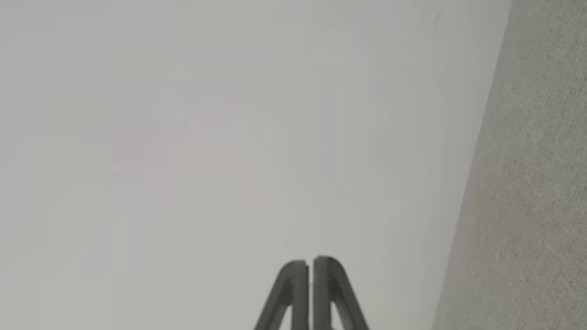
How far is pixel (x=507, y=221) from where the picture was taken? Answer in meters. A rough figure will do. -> About 0.32 meters
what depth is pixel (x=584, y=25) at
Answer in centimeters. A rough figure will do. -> About 25 centimeters
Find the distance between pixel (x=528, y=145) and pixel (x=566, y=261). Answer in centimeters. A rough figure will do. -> About 8 centimeters
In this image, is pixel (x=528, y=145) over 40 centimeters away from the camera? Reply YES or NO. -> NO
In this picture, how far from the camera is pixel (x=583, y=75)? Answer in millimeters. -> About 245 millimeters
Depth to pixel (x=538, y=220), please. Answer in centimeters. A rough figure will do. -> About 28 centimeters
